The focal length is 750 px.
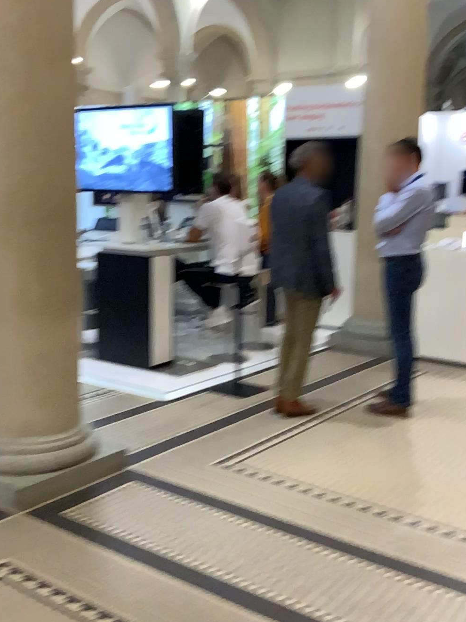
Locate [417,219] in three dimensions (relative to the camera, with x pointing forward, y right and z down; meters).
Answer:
(4.95, 1.20, -0.59)

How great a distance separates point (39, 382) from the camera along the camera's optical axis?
12.0 ft

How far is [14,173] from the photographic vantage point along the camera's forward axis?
3.42 meters

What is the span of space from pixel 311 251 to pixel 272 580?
2342 millimetres

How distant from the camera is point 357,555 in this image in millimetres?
3144

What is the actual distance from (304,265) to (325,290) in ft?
0.72

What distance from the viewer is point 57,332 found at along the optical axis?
370cm

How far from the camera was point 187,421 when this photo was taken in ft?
15.8

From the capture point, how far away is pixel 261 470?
406 centimetres

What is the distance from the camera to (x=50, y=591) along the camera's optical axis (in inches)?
109

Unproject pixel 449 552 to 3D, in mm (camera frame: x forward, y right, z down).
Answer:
(3207, 912, 1017)

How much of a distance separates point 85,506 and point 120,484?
1.00 ft

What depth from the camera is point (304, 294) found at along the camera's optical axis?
188 inches

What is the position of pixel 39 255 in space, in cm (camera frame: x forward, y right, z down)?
(356, -92, -27)

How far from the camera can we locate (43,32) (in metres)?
3.40
